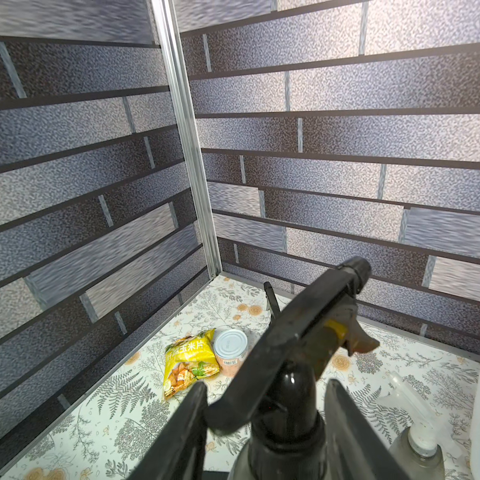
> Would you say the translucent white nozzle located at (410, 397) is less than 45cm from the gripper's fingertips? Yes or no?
Yes.
